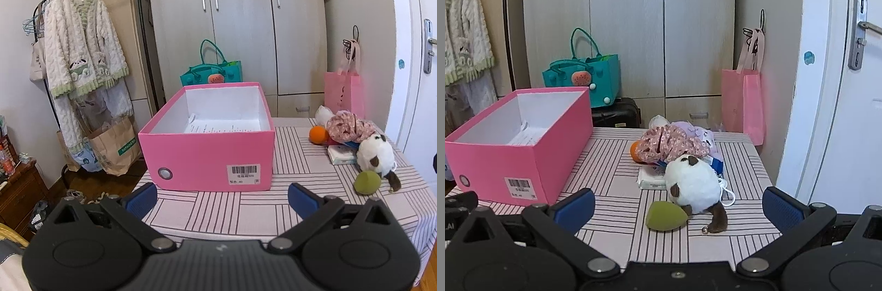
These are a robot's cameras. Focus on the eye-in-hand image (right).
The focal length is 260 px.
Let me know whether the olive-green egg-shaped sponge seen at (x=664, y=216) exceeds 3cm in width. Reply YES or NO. YES
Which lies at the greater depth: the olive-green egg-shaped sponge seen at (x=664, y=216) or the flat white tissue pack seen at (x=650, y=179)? The flat white tissue pack, it's more distant.
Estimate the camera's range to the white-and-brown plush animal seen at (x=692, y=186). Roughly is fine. Estimated at 34cm.
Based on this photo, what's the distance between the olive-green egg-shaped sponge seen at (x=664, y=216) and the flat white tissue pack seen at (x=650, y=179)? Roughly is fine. Estimated: 9cm.
